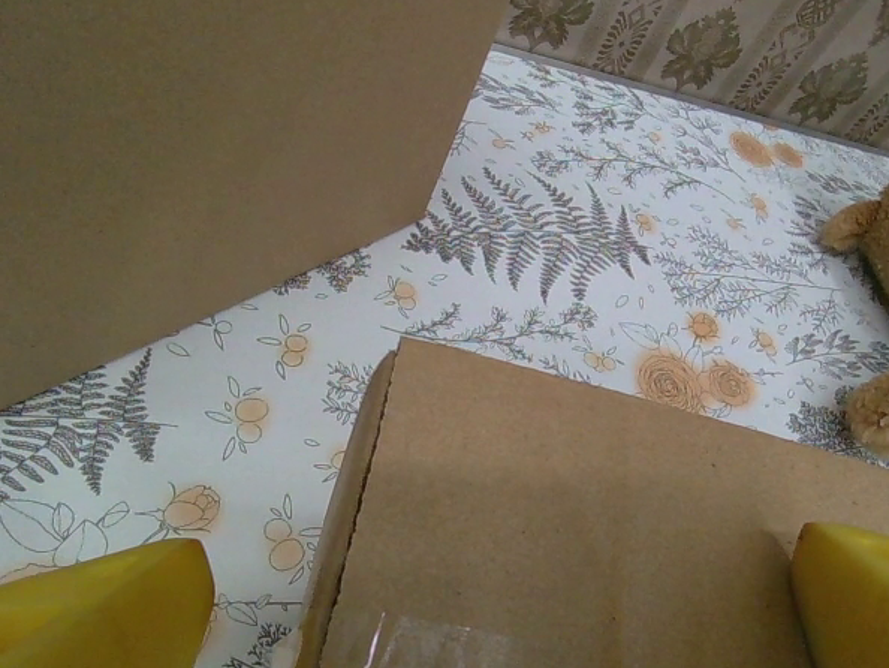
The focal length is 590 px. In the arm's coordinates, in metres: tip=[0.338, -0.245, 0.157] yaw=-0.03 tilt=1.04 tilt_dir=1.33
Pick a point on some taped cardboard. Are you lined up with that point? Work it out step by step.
Taped cardboard: pixel (600, 535)
Where the gripper would land if lowered vertically: (495, 562)
Gap right in the picture ≈ 0.013 m
Gap up in the picture ≈ 0.002 m
Picture right, in the arm's axes = (cos(yaw), sin(yaw)) = (cos(-0.03), sin(-0.03)) = (1.000, -0.030)
Picture up, in the arm's axes = (-sin(yaw), cos(yaw)) = (0.030, 1.000)
Move = gap right · picture right + gap up · picture up = 0.013 · (1.000, -0.030) + 0.002 · (0.030, 1.000) = (0.013, 0.002) m
Goal = tip + move = (0.338, -0.245) + (0.013, 0.002) = (0.351, -0.243) m
Distance to move = √(0.013² + 0.002²) = 0.013 m
Lined up (within 0.02 m)? 0.013 < 0.02, so yes
